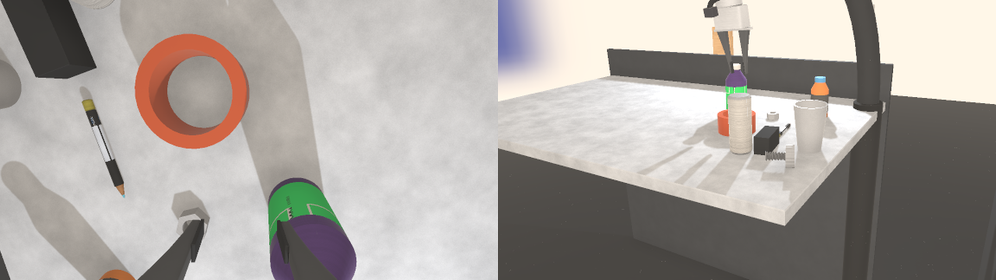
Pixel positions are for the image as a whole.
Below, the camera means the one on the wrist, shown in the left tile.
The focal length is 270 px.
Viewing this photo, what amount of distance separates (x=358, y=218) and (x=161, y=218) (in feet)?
0.751

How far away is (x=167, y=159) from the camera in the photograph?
0.305 m

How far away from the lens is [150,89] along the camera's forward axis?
0.809 ft

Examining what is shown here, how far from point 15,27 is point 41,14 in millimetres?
29

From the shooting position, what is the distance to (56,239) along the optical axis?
33.2 cm

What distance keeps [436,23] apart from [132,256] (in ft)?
1.384

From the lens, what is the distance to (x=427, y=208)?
0.982 feet

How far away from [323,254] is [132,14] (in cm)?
28.4

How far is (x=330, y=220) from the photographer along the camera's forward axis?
21.0 cm

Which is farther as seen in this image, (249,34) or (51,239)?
(51,239)

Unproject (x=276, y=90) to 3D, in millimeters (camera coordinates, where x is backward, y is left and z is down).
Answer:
(-284, -29, -52)

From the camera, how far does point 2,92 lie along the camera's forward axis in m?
0.275

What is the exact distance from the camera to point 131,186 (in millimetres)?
313

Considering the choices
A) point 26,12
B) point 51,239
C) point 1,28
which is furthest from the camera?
point 51,239

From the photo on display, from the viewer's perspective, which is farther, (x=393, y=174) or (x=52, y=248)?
(x=52, y=248)

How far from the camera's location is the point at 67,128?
0.997ft

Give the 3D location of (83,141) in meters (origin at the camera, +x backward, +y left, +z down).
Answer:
(-0.306, 0.188, 0.001)
